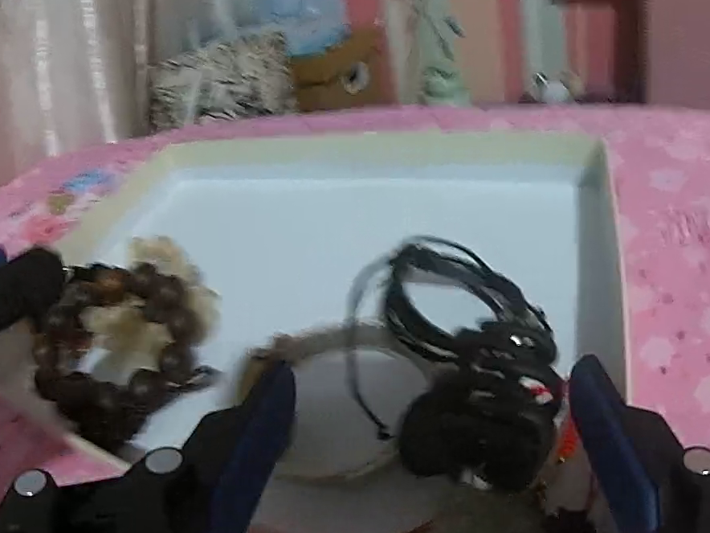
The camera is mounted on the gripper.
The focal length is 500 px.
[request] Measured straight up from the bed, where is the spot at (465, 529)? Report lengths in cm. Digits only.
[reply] 0.0
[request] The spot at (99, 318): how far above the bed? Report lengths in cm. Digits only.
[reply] 2.5
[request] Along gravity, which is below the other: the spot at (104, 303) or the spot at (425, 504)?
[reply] spot at (425, 504)
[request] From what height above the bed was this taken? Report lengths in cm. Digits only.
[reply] 16.0
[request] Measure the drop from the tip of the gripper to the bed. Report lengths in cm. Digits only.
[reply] 5.4
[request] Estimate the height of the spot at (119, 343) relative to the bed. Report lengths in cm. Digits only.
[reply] 1.7
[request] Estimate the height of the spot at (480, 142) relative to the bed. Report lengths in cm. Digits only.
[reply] 2.0
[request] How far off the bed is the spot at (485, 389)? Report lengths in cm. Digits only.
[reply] 4.8
